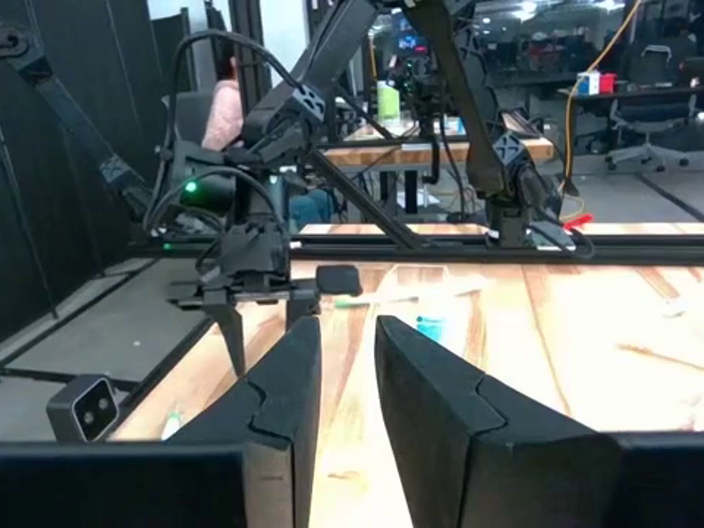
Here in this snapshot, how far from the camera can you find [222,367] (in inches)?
19.28

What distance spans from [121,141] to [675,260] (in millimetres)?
3175

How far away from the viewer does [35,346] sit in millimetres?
2205

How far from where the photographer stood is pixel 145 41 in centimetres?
324.4

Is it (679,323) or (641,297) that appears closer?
(679,323)

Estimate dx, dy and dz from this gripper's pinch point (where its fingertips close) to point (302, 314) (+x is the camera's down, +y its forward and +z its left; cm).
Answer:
(2.8, 33.3, 4.7)

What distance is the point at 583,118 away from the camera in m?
4.088

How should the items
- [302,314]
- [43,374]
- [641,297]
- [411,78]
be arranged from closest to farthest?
[302,314]
[641,297]
[411,78]
[43,374]

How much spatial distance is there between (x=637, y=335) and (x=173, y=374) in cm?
47.4

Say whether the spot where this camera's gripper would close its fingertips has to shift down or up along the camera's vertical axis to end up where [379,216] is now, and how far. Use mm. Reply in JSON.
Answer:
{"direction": "up", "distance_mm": 89}

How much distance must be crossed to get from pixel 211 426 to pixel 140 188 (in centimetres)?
78.7

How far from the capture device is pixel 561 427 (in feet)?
0.212

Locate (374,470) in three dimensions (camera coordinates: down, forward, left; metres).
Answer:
(0.153, 0.358, -0.016)

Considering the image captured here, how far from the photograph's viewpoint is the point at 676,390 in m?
0.422

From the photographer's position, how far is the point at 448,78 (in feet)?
1.932

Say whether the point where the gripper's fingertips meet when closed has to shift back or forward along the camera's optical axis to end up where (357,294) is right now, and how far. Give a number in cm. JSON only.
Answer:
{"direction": "forward", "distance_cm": 33.8}

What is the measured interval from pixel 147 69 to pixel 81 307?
1774 mm

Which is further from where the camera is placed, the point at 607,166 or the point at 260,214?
the point at 607,166

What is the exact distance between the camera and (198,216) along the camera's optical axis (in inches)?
17.59

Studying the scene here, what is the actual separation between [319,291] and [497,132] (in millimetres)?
356

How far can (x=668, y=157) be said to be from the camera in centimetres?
414.3

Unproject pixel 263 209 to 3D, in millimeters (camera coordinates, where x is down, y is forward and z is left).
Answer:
(-54, 465, 88)

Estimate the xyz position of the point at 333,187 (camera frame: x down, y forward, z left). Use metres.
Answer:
(-0.113, 0.707, 0.029)

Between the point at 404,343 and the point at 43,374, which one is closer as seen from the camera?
the point at 404,343

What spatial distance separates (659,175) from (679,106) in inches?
20.90

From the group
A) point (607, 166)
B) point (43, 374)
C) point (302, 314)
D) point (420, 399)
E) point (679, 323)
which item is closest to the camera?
point (420, 399)

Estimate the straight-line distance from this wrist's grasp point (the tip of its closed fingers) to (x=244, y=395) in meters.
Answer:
0.044
